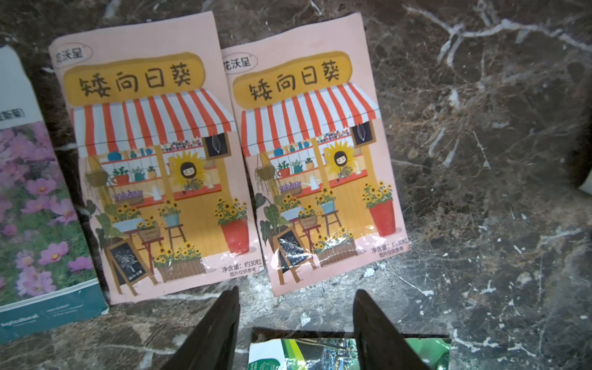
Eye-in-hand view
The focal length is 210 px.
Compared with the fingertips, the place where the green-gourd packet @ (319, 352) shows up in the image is lower.
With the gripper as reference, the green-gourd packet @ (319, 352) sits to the right.
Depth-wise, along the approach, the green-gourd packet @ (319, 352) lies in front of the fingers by 3.0 centimetres.
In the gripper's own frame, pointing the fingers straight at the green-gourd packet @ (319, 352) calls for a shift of 2.1 centimetres right and 10.0 centimetres down.
